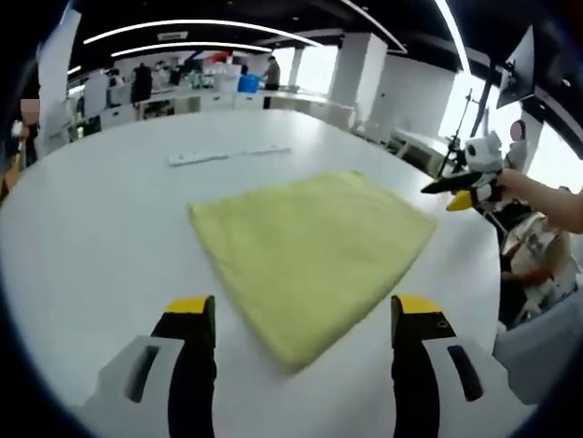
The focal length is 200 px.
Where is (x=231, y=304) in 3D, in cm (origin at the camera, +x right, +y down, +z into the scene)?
(-5.3, 7.5, 15.6)

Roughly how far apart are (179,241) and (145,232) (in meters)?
0.06

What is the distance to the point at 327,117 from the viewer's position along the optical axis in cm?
293.9

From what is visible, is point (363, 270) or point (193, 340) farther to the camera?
point (363, 270)

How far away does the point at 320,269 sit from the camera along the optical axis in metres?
0.20

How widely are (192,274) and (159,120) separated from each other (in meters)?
0.81

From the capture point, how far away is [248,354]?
0.12 metres

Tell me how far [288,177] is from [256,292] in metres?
0.24

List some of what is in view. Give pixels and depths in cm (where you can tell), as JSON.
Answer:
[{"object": "white table", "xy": [97, 228]}, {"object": "thin white strip", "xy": [228, 155], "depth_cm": 39.8}, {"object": "yellow cloth", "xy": [307, 251], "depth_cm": 21.3}]

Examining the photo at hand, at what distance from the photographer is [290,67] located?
472.7 centimetres

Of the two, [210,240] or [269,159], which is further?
[269,159]

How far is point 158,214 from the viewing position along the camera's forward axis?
0.737ft

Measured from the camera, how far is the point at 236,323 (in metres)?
0.14

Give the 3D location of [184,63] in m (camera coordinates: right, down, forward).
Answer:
(-2.956, -4.094, 3.487)

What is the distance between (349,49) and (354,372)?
197.99 inches

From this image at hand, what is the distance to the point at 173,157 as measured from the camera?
14.35 inches

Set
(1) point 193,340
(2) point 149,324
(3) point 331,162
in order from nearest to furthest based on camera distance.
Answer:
1. (1) point 193,340
2. (2) point 149,324
3. (3) point 331,162

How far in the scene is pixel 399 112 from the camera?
3745 mm
